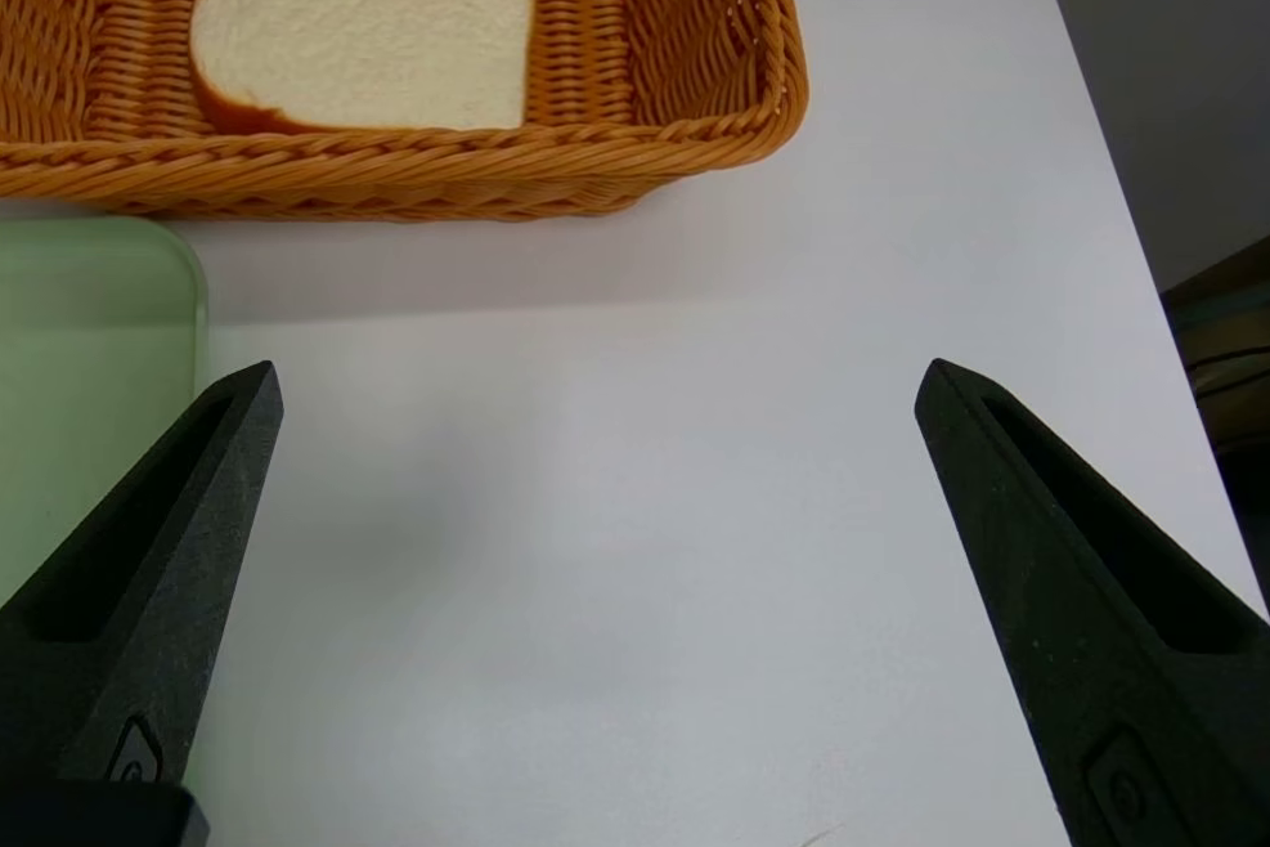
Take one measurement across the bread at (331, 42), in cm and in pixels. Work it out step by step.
Real size ≈ 12.9 cm
Opposite edges: (191, 42), (528, 42)
Size in pixels = 528 - 191 = 337 px
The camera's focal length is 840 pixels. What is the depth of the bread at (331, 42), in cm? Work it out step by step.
Distance = focal length * real size / size in pixels = 840 * 12.9 / 337 = 32.2 cm
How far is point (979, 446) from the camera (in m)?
0.10
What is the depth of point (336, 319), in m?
0.33
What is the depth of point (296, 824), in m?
0.27
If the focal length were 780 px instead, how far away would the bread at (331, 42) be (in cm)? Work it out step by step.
Distance = focal length * real size / size in pixels = 780 * 12.9 / 337 = 29.9 cm
